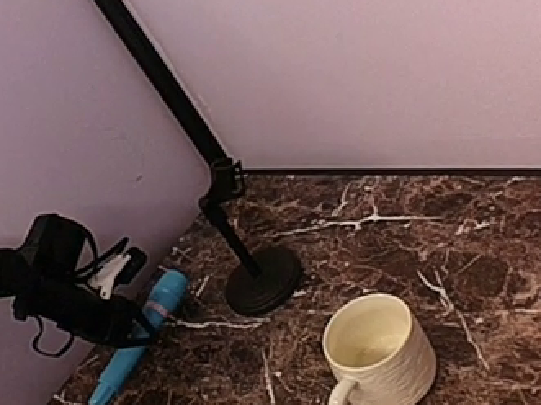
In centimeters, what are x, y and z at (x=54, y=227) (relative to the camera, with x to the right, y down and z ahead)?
(-26.6, 3.2, 65.8)

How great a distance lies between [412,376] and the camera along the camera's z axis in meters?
0.506

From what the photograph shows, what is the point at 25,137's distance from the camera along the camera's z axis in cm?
79.7

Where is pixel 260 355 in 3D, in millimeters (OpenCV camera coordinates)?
(-10, 188, 677)

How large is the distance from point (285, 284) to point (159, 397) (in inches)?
8.75

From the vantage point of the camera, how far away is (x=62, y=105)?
2.775 feet

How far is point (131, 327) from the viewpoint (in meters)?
0.707

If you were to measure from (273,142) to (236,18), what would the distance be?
9.69 inches

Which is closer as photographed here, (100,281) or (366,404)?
(366,404)

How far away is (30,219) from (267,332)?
0.406 metres

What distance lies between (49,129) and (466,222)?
0.627m

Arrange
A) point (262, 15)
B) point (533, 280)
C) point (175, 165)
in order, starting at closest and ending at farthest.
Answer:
point (533, 280)
point (262, 15)
point (175, 165)

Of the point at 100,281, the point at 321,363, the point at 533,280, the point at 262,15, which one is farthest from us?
the point at 262,15

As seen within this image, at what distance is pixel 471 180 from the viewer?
72.7cm

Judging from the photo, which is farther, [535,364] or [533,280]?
[533,280]

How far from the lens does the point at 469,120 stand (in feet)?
2.319

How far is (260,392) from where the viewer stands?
2.063ft

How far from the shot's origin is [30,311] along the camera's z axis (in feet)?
2.049

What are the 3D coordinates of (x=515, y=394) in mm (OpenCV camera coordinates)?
(237, 180, 480)

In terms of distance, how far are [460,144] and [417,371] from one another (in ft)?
1.166

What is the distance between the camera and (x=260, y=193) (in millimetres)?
955

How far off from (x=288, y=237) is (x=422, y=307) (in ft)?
0.878

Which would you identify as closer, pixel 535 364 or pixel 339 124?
pixel 535 364
